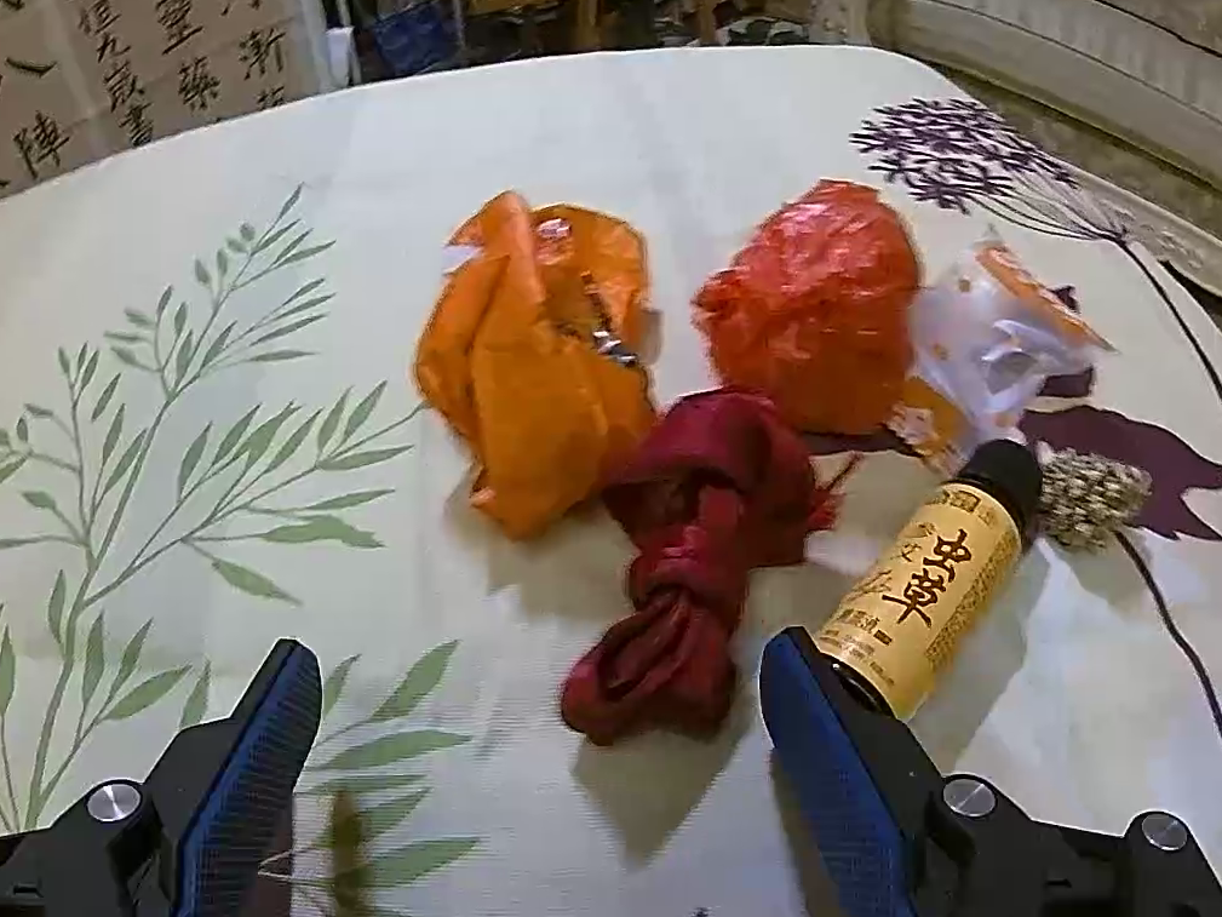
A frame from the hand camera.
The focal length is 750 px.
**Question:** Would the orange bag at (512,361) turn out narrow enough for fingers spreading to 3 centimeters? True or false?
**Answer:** false

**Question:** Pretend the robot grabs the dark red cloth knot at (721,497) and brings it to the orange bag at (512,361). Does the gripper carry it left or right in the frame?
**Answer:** left

